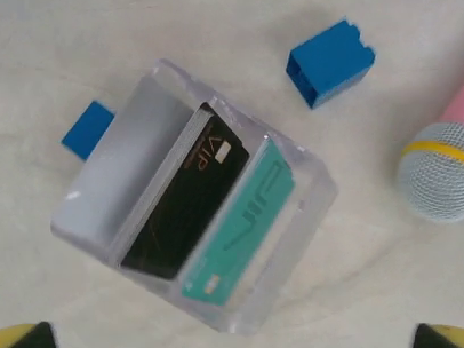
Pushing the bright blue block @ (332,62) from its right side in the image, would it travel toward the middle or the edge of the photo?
the middle

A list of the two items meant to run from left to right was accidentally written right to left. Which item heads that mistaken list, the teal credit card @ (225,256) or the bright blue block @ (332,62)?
the bright blue block

